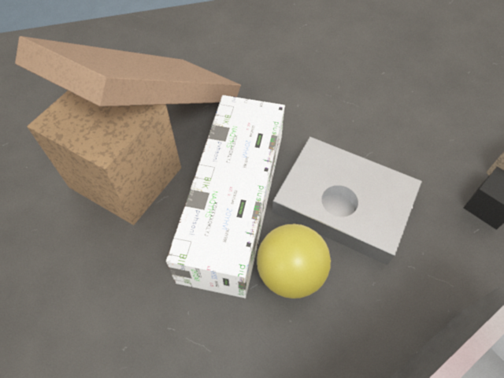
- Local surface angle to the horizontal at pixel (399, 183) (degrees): 0
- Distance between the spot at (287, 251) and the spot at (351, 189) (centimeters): 8.9
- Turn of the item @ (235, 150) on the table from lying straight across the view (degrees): 78
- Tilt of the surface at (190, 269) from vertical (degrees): 1
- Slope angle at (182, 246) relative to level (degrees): 0
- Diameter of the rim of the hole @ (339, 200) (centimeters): 2.8
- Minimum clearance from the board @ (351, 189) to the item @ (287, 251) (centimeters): 1.5
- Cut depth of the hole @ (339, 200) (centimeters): 1.4
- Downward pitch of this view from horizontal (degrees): 58
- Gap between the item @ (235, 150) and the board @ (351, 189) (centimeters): 0.6
